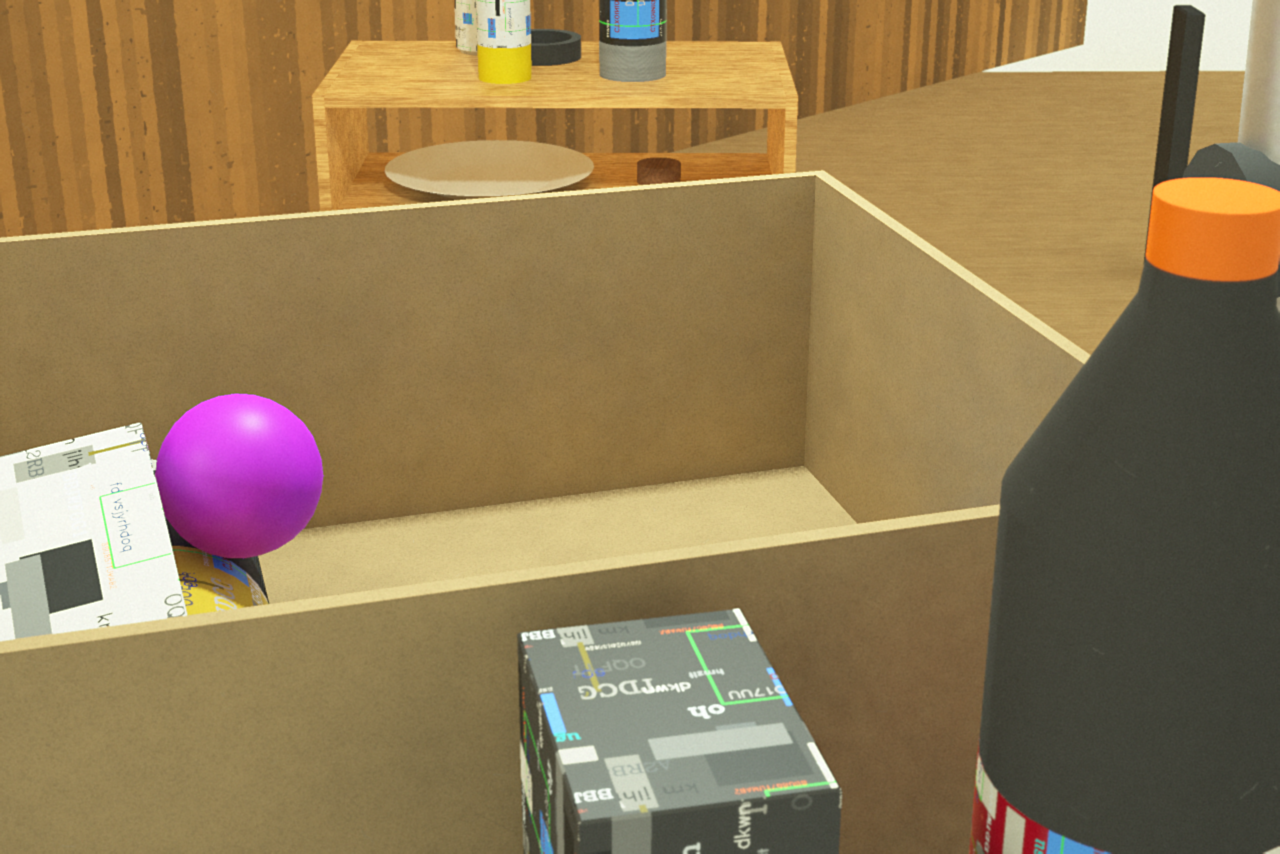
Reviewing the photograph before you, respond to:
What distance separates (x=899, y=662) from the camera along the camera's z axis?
1.987 ft

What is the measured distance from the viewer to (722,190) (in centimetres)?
95.2

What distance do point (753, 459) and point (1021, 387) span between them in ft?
0.887

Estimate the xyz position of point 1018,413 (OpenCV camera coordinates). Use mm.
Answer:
(159, -6, 774)

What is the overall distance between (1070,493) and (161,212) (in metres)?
3.317

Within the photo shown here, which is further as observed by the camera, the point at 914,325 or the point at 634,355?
the point at 634,355

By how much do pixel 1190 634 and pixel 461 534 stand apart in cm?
56.9

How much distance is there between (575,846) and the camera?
45.4cm

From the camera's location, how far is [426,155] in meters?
2.251

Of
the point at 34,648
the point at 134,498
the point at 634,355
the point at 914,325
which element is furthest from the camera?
the point at 634,355

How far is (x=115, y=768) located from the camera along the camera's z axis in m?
0.538

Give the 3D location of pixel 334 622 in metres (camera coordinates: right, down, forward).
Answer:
(-0.089, 0.057, 0.540)

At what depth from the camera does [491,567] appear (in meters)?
0.918

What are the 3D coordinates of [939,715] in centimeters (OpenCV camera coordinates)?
(10.0, 9.7, 61.9)

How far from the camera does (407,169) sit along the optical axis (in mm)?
2201

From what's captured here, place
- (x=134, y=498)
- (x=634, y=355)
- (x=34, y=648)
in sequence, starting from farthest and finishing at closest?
(x=634, y=355) > (x=134, y=498) > (x=34, y=648)

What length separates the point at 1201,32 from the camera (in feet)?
11.313

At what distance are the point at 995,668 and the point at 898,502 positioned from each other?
17.19 inches

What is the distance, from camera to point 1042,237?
12.796 feet

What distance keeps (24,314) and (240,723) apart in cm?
39.8

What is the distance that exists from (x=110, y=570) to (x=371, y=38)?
3.261 metres

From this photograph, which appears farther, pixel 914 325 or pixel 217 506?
pixel 914 325
